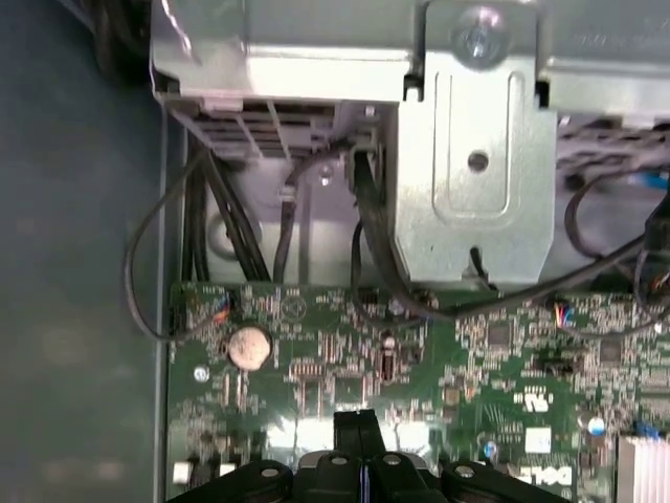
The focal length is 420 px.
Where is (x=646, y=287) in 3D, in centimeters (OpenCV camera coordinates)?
(15.6, 1.6, 20.5)

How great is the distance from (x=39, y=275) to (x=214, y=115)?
0.073 m

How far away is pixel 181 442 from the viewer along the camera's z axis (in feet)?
0.662

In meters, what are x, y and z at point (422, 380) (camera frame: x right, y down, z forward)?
(0.044, 0.062, 0.205)

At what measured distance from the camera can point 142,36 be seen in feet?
0.404

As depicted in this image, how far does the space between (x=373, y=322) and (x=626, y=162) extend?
5.38 inches

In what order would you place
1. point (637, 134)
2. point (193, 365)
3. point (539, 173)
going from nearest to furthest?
1. point (539, 173)
2. point (637, 134)
3. point (193, 365)

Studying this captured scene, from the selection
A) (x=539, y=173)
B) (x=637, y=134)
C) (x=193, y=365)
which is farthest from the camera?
(x=193, y=365)

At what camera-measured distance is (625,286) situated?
0.214 metres

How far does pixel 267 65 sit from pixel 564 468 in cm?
23.0

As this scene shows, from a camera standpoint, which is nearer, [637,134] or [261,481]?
[261,481]

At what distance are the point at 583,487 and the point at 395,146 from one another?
0.667ft

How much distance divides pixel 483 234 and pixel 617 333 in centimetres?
13.9

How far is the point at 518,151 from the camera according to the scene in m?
0.123

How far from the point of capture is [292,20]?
0.396 ft

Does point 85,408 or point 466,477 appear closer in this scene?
point 466,477

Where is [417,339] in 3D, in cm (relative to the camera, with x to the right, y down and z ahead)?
(4.2, 4.1, 20.5)

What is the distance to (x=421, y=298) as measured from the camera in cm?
20.1

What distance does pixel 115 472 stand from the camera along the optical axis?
0.157 m

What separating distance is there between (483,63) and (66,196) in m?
0.131

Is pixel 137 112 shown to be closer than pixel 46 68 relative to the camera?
No

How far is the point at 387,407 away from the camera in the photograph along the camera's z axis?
0.205m

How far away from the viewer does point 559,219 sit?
0.220 metres
